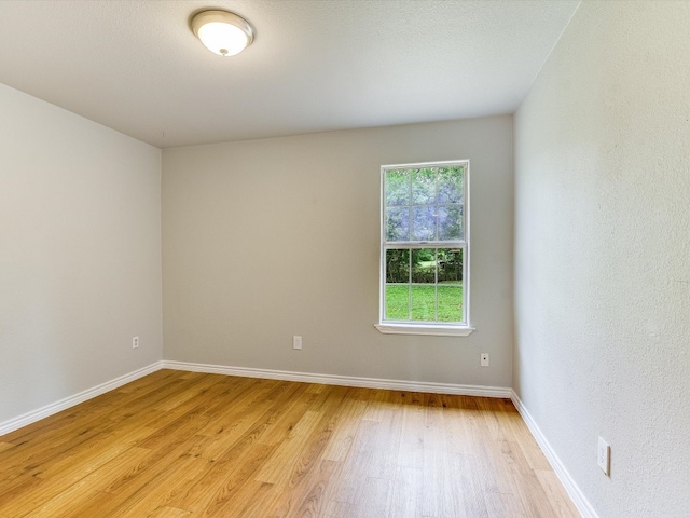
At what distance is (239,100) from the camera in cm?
249

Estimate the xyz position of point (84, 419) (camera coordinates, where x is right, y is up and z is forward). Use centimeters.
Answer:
(-201, -123, 246)

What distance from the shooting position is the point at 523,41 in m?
1.81

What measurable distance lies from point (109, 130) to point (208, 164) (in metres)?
0.89

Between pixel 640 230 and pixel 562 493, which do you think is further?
pixel 562 493

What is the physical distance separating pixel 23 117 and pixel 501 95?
3585 mm

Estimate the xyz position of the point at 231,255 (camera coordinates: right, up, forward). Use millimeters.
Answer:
(-1219, 40, 3428)

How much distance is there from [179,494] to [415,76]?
2.84 meters

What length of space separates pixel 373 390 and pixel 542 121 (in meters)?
2.54

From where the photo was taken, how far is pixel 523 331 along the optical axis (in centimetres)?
250

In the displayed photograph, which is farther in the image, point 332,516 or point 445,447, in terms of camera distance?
point 445,447

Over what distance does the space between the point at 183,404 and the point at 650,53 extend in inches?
138

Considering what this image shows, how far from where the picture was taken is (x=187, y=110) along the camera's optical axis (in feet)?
8.71

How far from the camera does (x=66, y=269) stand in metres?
2.66

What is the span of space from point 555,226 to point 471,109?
4.37ft

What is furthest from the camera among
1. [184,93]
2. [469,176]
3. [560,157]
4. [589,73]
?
[469,176]

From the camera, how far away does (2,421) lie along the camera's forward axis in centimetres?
224

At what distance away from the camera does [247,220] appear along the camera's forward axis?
3.37 meters

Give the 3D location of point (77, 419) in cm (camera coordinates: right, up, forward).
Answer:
(-207, -123, 246)

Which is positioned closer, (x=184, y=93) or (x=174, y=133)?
(x=184, y=93)

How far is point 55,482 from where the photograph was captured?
1.76 m

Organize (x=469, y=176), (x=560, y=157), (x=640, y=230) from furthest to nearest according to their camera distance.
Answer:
(x=469, y=176) > (x=560, y=157) > (x=640, y=230)

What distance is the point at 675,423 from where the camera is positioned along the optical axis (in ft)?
3.26
